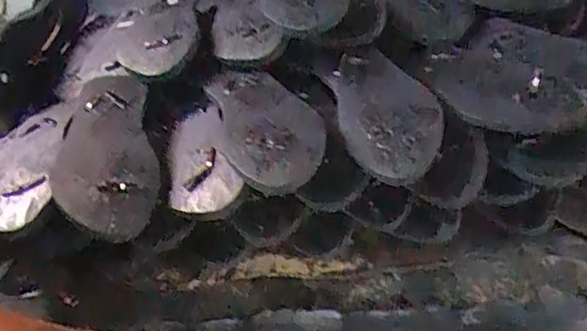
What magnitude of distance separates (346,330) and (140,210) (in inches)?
8.37

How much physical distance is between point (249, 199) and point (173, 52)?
0.723ft

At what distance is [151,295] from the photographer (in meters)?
0.521

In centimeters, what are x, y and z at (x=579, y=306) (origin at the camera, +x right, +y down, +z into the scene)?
(26.1, 12.8, 49.1)

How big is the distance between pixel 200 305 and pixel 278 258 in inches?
3.41

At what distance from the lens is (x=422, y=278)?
1.681 feet

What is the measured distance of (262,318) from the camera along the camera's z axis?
1.656 ft

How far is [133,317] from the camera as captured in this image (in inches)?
20.27

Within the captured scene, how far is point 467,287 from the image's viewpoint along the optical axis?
1.670ft

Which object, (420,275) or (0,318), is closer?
(0,318)

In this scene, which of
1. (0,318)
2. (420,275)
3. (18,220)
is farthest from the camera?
(420,275)

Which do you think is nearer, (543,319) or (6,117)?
(543,319)

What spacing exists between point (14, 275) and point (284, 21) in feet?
1.299

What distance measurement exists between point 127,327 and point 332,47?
351mm

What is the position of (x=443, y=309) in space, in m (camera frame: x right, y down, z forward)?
(0.139, 0.133, 0.500)

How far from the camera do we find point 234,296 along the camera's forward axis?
51.7cm

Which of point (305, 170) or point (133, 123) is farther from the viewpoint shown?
point (133, 123)

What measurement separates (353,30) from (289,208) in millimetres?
182

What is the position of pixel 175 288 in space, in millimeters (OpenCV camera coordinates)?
(-115, 120, 526)

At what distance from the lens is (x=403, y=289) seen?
0.512m

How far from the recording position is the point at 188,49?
60.6 centimetres

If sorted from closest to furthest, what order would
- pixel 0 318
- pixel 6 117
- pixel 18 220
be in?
pixel 0 318
pixel 18 220
pixel 6 117

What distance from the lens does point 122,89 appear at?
0.590 meters
